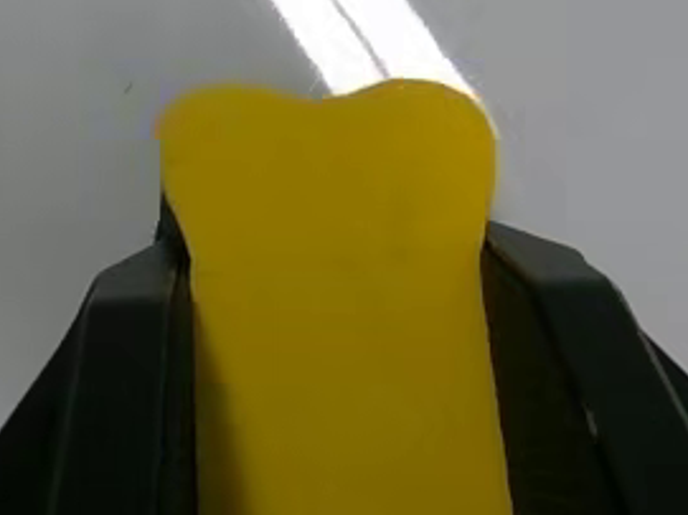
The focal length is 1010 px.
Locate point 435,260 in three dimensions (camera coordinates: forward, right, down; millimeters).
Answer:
(94, 8, 0)

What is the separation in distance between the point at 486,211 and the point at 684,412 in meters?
0.031

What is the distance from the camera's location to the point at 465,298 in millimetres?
94

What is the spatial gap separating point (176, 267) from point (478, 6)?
0.054 m

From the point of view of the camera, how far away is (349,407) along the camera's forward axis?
8.8 cm

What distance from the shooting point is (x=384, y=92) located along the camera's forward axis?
100 mm

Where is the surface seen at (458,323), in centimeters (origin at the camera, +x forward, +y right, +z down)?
(9.2, 1.0, 0.6)

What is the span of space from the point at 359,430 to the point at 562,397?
1.9cm

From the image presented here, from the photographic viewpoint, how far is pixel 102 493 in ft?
0.209

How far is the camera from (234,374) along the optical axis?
8.7cm

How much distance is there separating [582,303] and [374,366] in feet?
0.061

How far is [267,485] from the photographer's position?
0.277 feet

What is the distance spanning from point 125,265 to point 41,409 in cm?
2.4

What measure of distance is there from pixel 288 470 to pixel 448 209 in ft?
0.095

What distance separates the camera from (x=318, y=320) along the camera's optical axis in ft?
0.296

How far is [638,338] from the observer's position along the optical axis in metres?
0.079

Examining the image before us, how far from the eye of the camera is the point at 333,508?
0.084 m

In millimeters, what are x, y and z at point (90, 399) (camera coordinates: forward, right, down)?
(71, -18, 10)
